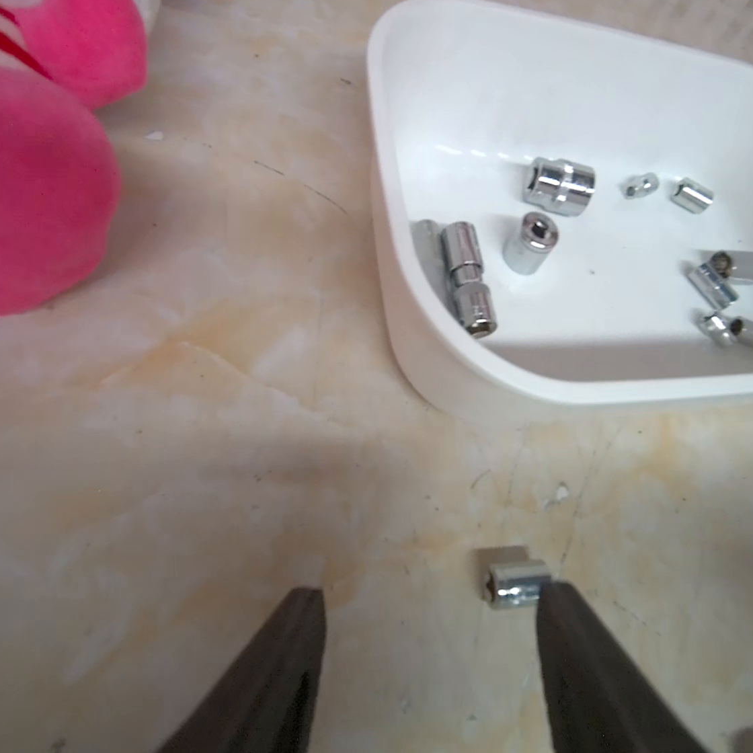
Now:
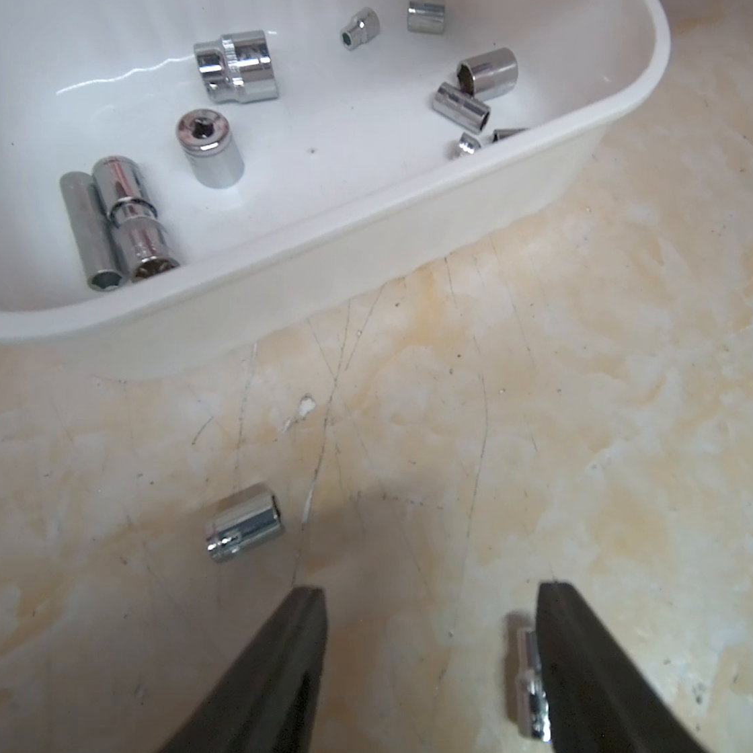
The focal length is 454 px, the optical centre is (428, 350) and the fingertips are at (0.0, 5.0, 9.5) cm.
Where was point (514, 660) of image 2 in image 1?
out of view
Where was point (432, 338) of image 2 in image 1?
[664, 474]
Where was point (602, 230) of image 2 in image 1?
out of view
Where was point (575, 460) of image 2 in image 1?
out of view
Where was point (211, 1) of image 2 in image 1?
[554, 127]
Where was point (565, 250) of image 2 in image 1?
out of view
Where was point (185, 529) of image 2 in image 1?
[457, 562]
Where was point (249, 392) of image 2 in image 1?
[519, 461]
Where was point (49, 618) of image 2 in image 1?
[342, 597]
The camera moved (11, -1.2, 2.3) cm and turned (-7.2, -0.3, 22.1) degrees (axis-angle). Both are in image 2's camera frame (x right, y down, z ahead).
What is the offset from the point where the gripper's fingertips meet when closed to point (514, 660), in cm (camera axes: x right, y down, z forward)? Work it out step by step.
Match in image 1: out of view, so can't triangulate
Depth ≈ 14.1 cm
Right of the camera ≈ 2.7 cm
Down from the camera ≈ 9.0 cm
Offset = (right, down, depth) - fingertips = (2.7, 9.0, 14.1) - (0.0, 5.0, 9.5) = (2.7, 4.0, 4.6) cm
Between the fingers? no
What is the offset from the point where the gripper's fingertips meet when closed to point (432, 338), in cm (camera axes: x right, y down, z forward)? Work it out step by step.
Match in image 1: (664, 474)
Lens distortion: small
Corrected for the turn = (664, 474) rotated by (7.2, 0.3, -22.1) degrees = (682, 320)
Shift in x = 682 - 432 = 250 px
Pixels from centre = 682 - 428 = 254 px
Depth = (focal length * move right - pixels from centre * move ahead) / shift = (454 * 11 - 254 * 2.3) / 250 = (4994 - 584.2) / 250 = 4409.8 / 250 = 17.6 cm
Right of the camera = (x - centre x) * depth / focal length = (432 - 428) * 17.6 / 454 = 0.2 cm
Down from the camera = (y - centre y) * depth / focal length = (338 - 350) * 17.6 / 454 = -0.5 cm
Offset = (right, down, depth) - fingertips = (0.2, -0.5, 17.6) - (0.0, 5.0, 9.5) = (0.2, -5.5, 8.1) cm
Between the fingers? no
